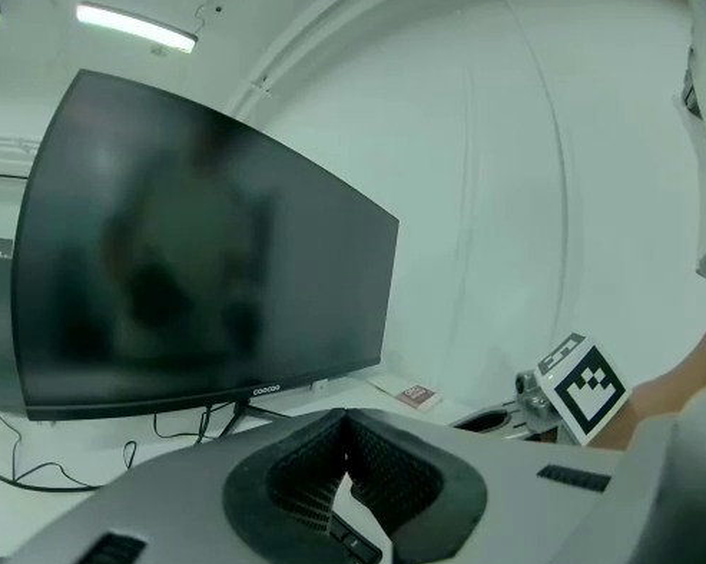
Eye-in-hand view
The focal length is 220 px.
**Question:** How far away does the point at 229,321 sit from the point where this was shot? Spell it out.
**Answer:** twenty-four centimetres

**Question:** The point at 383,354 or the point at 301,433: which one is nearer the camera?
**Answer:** the point at 301,433

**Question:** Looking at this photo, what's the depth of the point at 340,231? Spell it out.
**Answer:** thirty-seven centimetres

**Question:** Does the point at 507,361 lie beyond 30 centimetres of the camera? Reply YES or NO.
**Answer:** YES

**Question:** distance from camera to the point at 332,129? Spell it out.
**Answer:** one hundred twenty-five centimetres

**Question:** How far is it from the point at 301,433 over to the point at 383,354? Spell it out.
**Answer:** seventy-four centimetres

